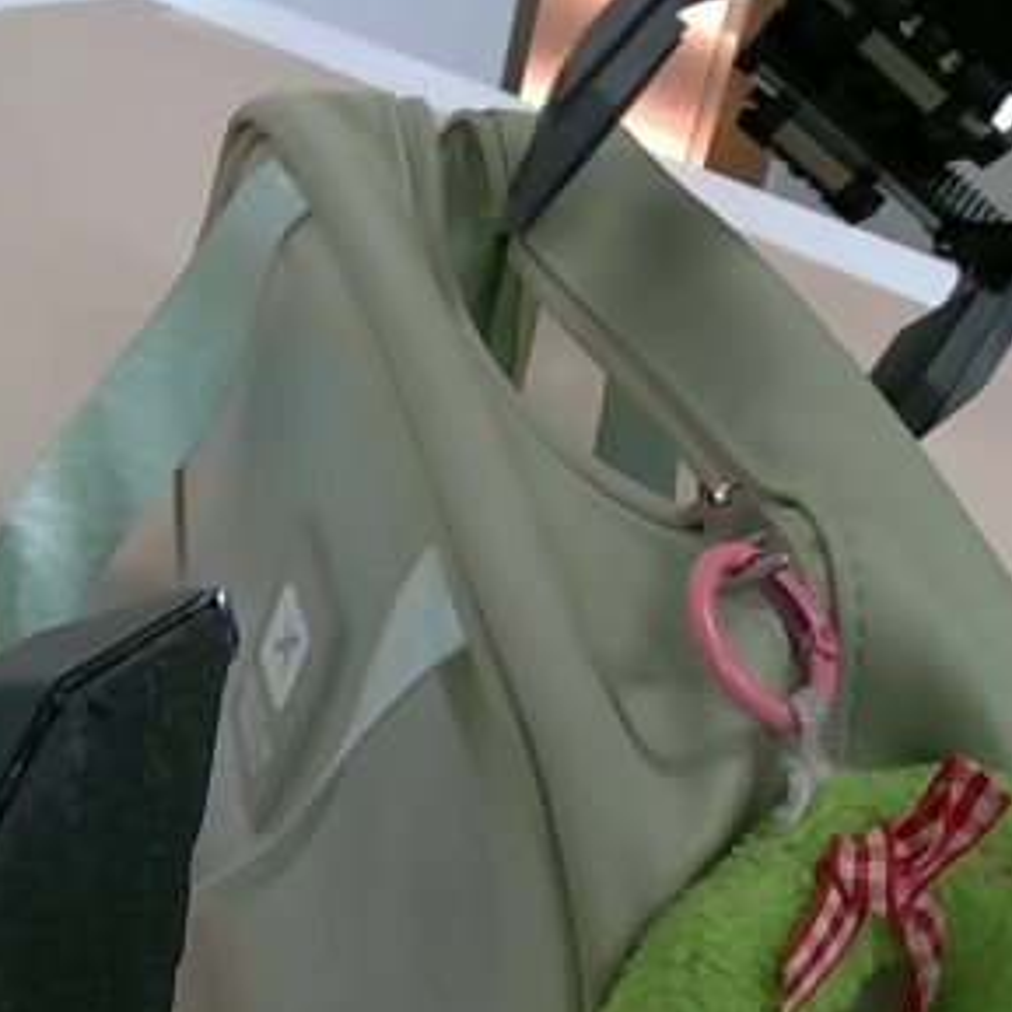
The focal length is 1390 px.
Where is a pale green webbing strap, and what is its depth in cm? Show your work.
Pixel: (120, 449)
Opposite edges: (98, 384), (192, 452)
Span in the image = √((192 - 98)² + (452 - 384)²) = 116 px
Physical span ≈ 2.3 cm
Depth = focal length × physical span / span in the image = 1390 × 2.3 / 116 = 27.6 cm
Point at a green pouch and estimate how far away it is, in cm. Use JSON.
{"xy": [488, 761], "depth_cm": 16.9}
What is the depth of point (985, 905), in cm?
15.5
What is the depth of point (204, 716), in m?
0.095
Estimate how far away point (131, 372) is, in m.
0.272
